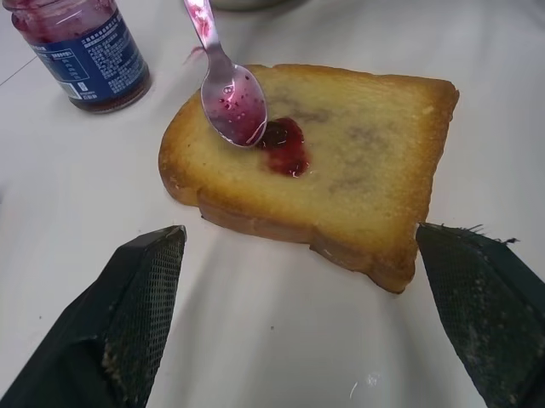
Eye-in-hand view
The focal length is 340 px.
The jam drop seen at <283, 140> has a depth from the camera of 15.5cm.
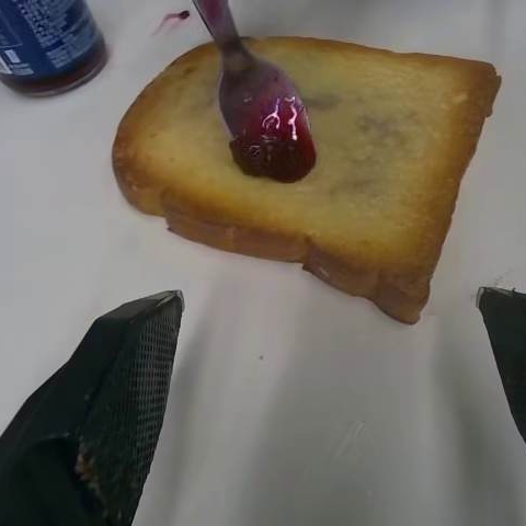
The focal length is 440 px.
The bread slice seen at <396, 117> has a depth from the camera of 15.3cm.
